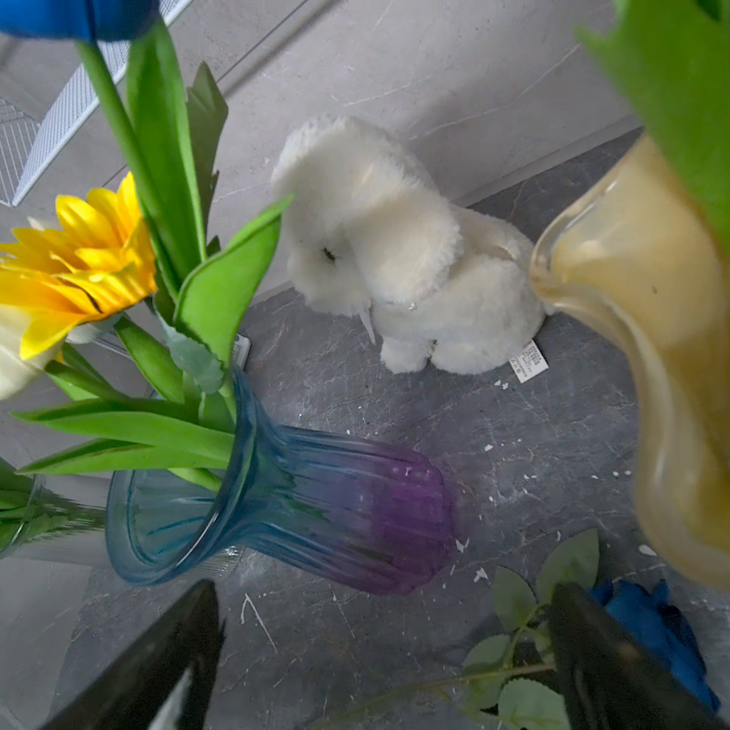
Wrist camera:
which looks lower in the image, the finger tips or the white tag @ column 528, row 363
In the image, the finger tips appear lower than the white tag @ column 528, row 363.
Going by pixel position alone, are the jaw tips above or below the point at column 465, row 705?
The jaw tips appear above the point at column 465, row 705 in the photo.
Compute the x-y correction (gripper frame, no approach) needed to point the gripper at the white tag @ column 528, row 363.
It's 11.3 cm right and 6.5 cm down.
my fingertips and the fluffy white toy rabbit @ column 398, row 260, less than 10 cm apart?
No
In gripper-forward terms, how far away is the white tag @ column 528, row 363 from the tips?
24.8 cm from the fingertips.
